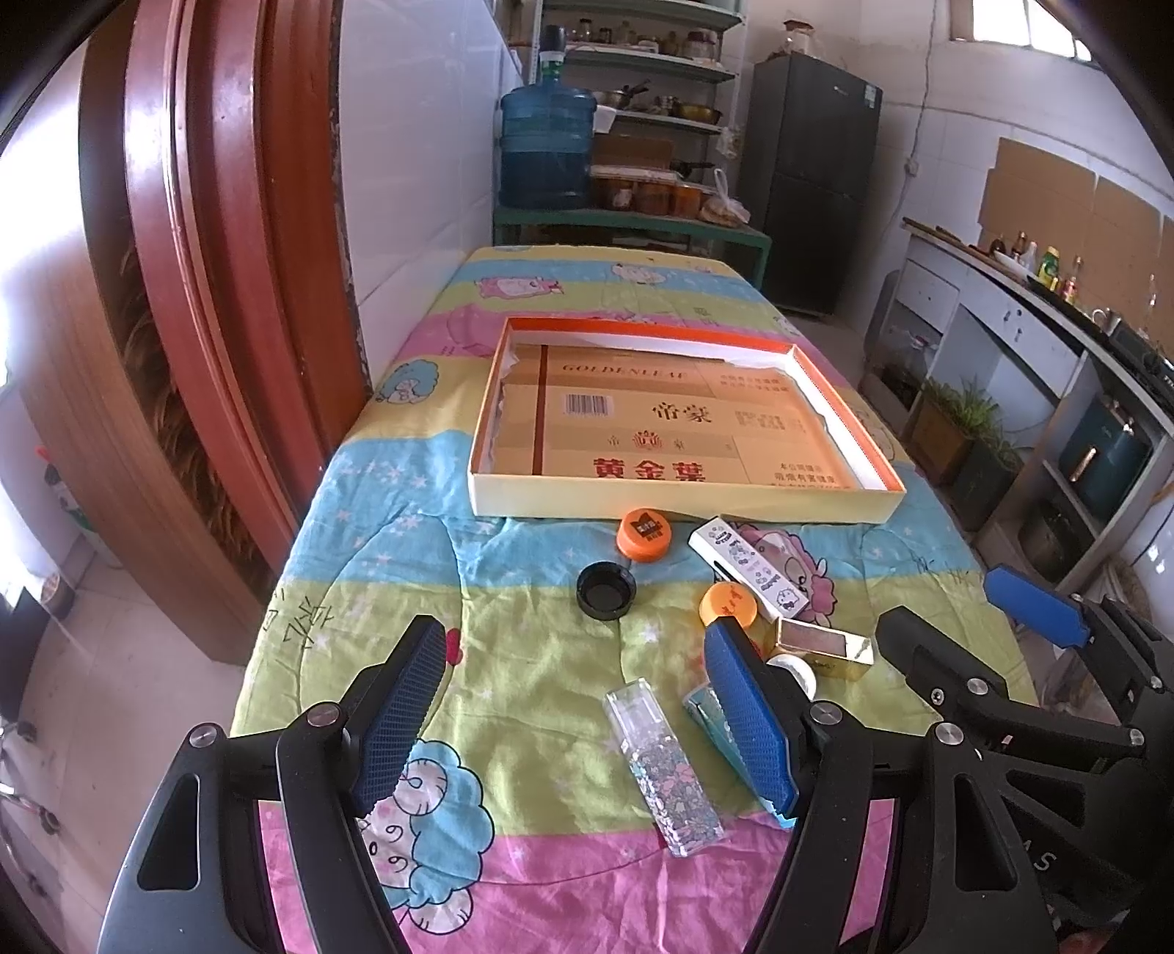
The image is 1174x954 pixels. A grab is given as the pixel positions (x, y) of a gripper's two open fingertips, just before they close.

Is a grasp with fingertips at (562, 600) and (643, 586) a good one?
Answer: Yes

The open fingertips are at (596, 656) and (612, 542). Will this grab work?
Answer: No

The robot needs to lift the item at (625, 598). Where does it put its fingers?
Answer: [[556, 585], [652, 604]]

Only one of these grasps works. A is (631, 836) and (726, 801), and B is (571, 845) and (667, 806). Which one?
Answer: A

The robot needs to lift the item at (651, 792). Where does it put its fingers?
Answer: [[610, 790], [699, 751]]

